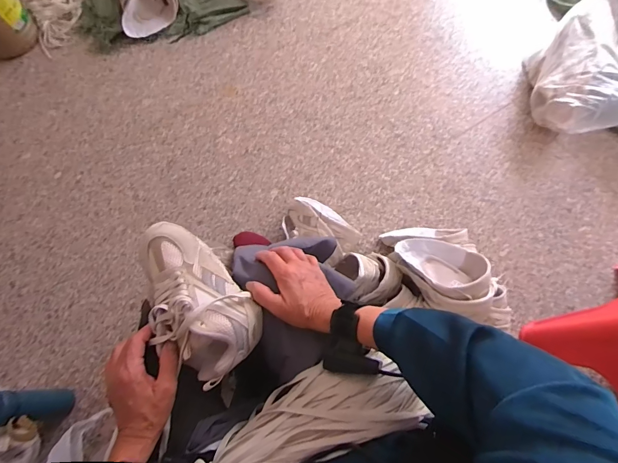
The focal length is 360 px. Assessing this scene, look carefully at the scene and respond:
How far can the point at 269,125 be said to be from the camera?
114.4cm

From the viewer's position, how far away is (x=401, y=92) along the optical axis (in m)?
1.17

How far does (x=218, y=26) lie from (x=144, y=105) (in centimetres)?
38.7

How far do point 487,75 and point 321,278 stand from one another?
3.463ft

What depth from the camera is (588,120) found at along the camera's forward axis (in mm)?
1001

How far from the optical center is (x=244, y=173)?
109.3 cm

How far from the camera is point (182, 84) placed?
119.2 cm

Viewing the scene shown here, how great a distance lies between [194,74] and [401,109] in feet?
2.27

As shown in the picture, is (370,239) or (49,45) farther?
(49,45)

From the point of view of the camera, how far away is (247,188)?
42.43 inches

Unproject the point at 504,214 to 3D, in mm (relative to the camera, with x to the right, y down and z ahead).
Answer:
(551, -48, 1011)

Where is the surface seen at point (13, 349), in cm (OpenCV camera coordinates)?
(-78.5, 31.4, 96.7)

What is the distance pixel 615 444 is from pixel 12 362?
125.3 cm

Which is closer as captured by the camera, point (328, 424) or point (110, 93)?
point (328, 424)

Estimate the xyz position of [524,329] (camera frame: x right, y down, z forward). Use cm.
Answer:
(53.5, 24.3, 89.1)

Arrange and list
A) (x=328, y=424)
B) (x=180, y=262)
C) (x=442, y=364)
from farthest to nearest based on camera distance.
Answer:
1. (x=180, y=262)
2. (x=328, y=424)
3. (x=442, y=364)

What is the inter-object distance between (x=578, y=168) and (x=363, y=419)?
1.05m

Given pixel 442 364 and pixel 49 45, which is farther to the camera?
pixel 49 45

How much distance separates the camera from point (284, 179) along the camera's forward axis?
1082 mm

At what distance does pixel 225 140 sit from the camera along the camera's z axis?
1.13m

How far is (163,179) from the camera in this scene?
1086 mm

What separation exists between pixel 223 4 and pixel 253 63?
0.25 metres

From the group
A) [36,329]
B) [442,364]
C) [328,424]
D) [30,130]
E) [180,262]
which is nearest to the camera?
[442,364]
